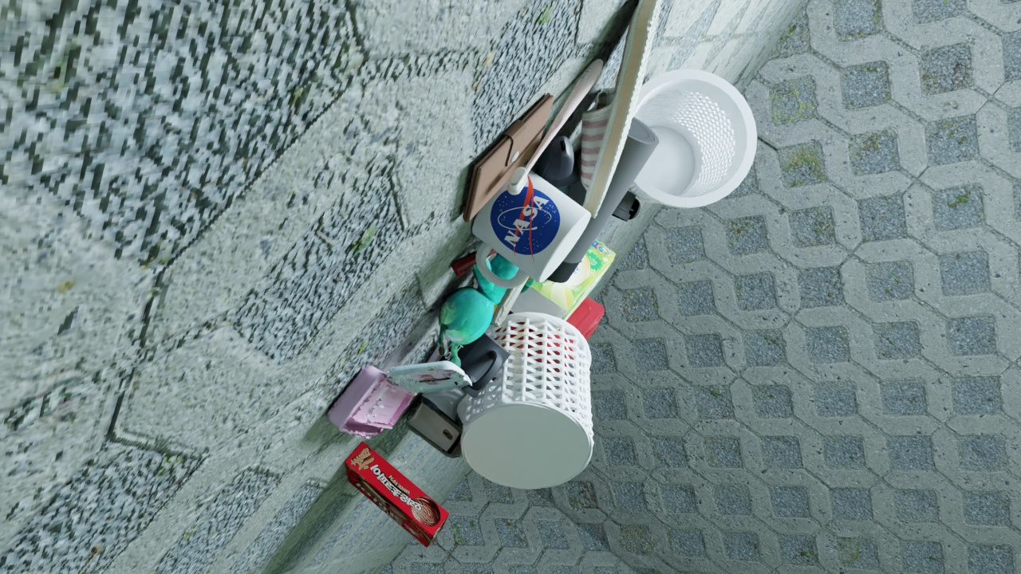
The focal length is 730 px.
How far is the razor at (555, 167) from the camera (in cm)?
79.1
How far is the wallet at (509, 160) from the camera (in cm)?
69.4
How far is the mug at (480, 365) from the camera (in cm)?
98.2
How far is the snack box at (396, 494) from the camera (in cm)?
103.2
